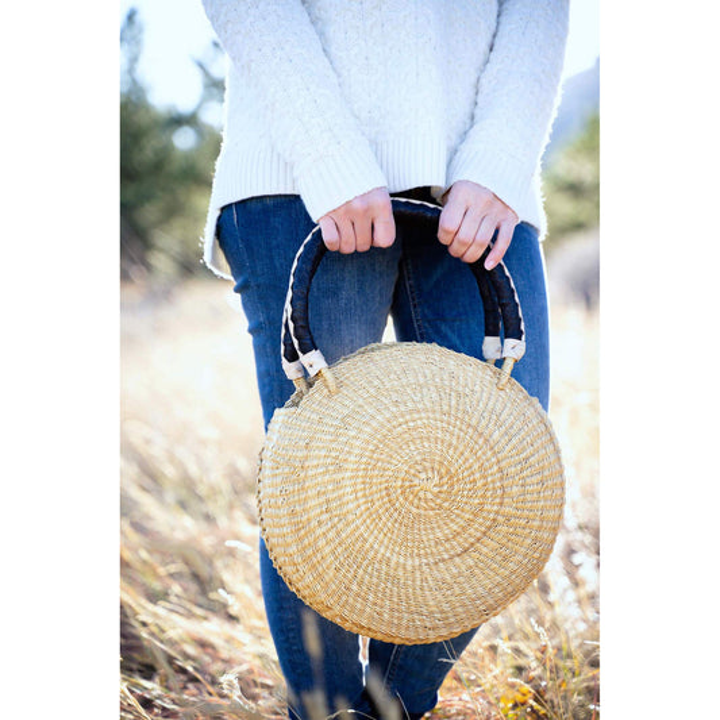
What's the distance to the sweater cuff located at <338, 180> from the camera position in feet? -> 4.0
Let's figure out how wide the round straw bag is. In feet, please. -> 1.0
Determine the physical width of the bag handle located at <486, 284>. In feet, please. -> 0.9
